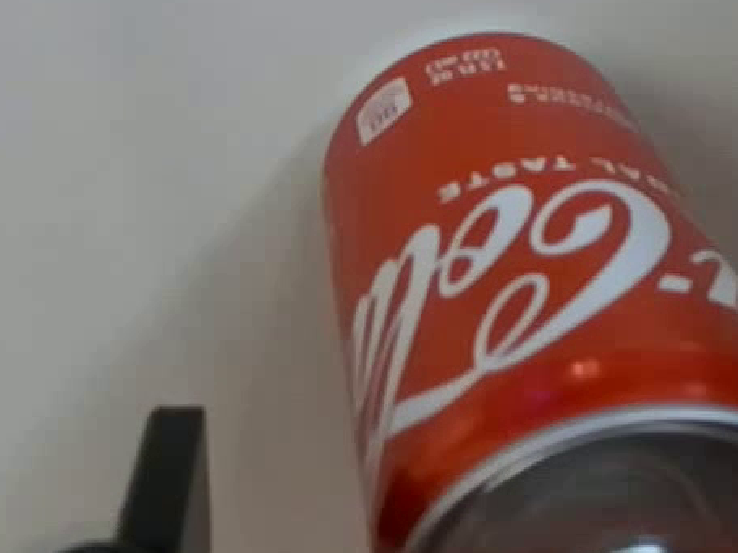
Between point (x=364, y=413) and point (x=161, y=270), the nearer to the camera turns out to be point (x=364, y=413).
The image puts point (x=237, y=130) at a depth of 21.4cm.
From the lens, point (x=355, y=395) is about 16.5cm away.
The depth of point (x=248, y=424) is 25.2cm.
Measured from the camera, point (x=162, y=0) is 19.9cm away.
